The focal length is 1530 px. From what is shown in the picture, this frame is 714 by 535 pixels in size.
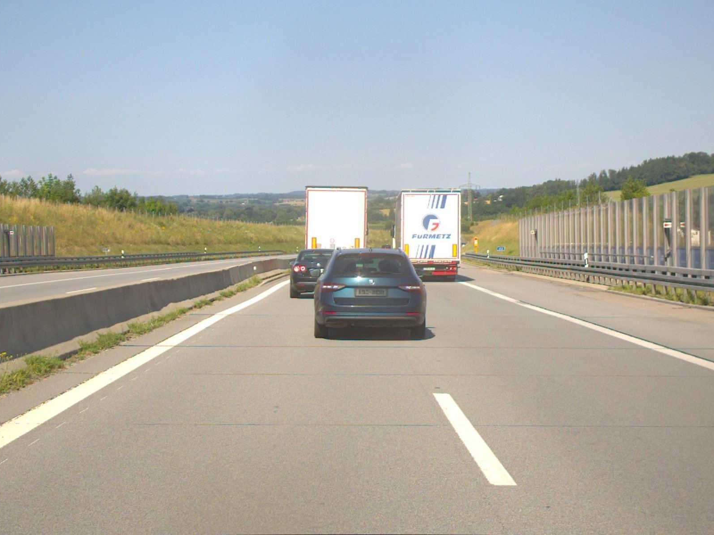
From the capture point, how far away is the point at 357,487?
9.58 metres

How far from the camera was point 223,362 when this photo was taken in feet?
62.9

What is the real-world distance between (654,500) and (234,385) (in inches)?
307

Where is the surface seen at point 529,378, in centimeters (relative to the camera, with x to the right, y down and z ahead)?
(197, 126, 1750)

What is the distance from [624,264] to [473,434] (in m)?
44.5

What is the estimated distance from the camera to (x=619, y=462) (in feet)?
35.1

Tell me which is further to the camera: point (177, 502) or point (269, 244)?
point (269, 244)

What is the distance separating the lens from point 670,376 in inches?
708

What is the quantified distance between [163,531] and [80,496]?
4.00 ft

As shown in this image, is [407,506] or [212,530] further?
[407,506]

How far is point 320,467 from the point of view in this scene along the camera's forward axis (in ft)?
34.2

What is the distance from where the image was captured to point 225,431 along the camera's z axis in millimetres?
12271

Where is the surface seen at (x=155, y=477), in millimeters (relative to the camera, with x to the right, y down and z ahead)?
(-1312, 1353, 9925)

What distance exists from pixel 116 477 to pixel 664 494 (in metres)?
3.51

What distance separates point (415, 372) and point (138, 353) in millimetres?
4489

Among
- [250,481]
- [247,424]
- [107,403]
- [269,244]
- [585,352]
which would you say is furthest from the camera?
[269,244]

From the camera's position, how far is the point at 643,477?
33.0 ft

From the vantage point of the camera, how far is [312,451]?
1127cm

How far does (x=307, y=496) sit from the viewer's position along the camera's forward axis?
30.1 feet

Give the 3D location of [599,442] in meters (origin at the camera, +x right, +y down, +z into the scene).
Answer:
(1.88, 1.35, 11.85)

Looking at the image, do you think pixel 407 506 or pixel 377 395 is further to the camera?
pixel 377 395

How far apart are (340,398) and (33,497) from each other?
6208mm

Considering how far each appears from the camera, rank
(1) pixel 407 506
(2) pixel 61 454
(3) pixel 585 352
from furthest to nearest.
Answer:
(3) pixel 585 352, (2) pixel 61 454, (1) pixel 407 506
